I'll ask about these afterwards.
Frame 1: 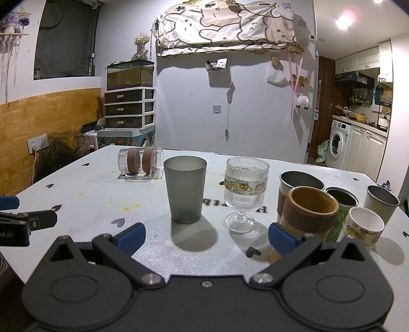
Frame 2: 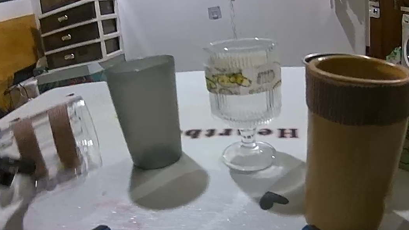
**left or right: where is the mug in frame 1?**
right

